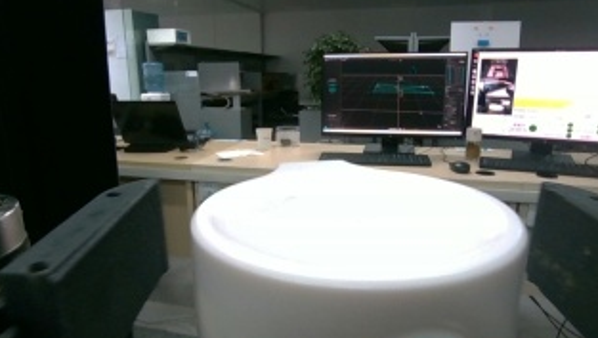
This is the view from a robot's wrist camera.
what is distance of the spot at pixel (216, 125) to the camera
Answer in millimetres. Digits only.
4074
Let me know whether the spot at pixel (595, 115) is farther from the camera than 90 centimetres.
Yes.
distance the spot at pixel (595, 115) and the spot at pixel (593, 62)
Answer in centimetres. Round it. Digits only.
20
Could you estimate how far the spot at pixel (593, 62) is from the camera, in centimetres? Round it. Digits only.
156
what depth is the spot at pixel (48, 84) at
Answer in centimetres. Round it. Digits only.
119
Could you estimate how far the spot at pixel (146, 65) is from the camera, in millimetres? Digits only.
4392
